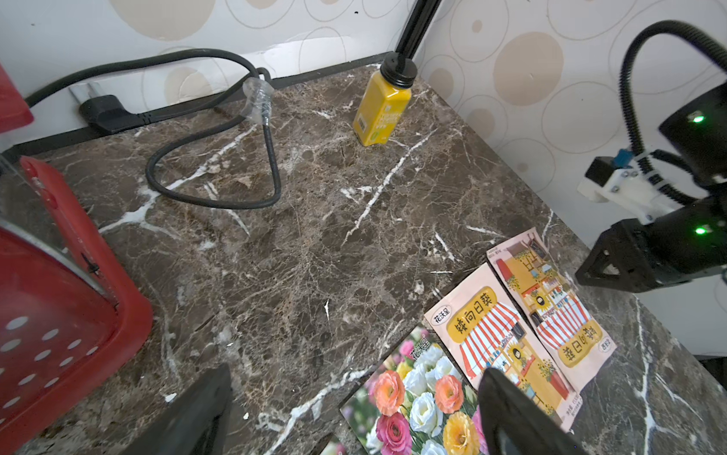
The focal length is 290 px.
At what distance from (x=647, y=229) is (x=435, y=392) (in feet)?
0.887

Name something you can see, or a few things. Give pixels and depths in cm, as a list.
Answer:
- peach packet [540,293]: 39.1 cm
- yellow bottle [381,110]: 35.0 cm

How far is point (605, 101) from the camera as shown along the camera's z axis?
17.42 inches

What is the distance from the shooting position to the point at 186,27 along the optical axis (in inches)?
12.38

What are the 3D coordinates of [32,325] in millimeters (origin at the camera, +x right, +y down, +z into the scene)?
(-144, 40, 120)

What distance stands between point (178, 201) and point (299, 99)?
213mm

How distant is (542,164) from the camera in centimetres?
53.9

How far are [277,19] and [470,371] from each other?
469 mm

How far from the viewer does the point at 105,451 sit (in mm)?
187

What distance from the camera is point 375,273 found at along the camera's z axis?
32.0 centimetres

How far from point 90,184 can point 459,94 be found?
0.592 meters

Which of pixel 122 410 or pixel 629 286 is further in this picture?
pixel 629 286

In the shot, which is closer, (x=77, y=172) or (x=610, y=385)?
(x=77, y=172)

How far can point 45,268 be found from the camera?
11.9 centimetres

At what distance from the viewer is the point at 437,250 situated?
36.6 centimetres

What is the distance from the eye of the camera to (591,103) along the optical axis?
0.455 m

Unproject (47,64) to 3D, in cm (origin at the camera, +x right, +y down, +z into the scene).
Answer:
(-29.0, -14.0, 25.0)

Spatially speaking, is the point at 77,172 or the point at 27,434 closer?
the point at 27,434
